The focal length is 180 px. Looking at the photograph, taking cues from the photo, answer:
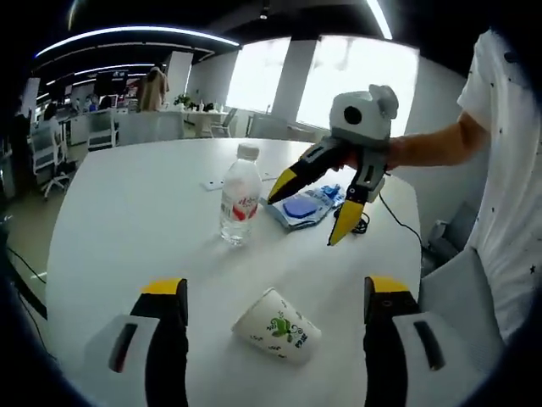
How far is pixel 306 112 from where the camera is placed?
107.86 inches

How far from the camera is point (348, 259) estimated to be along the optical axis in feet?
1.13

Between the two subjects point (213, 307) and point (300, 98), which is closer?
point (213, 307)

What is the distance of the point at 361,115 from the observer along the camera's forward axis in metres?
0.17

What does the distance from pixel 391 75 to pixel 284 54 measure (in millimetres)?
2150

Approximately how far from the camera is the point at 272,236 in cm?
35.9

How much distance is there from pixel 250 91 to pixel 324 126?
2056 mm

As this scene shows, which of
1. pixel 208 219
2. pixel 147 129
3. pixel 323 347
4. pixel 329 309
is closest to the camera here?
pixel 323 347

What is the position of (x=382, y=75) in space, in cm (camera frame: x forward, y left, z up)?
(173.8, -153.6, 181.0)

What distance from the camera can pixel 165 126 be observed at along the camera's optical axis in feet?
2.85

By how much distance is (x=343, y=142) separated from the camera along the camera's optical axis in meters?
0.22

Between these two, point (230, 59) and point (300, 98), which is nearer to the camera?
point (300, 98)

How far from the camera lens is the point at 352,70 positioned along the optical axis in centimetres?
200.9

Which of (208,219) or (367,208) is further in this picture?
(367,208)

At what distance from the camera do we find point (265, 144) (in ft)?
3.74

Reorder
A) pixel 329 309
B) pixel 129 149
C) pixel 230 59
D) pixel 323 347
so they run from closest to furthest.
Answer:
pixel 323 347 < pixel 329 309 < pixel 129 149 < pixel 230 59

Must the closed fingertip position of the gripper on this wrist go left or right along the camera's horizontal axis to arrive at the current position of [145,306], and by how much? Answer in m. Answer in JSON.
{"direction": "left", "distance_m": 0.062}

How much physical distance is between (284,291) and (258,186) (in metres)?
0.17

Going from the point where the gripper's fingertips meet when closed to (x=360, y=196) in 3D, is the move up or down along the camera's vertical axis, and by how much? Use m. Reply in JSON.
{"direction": "up", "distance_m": 0.056}

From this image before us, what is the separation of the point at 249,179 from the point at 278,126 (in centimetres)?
225.8

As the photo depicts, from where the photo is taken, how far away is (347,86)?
2152 mm

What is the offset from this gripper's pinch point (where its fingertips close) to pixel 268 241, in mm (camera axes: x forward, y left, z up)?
(221, 11, -28)

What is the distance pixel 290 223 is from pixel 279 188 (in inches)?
7.41

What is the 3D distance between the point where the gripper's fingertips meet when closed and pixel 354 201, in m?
0.11

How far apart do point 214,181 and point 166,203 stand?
179mm

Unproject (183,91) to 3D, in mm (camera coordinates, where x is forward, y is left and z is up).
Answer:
(4316, 2944, 3482)

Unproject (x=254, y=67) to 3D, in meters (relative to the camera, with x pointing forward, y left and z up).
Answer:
(3.201, 0.488, 3.055)
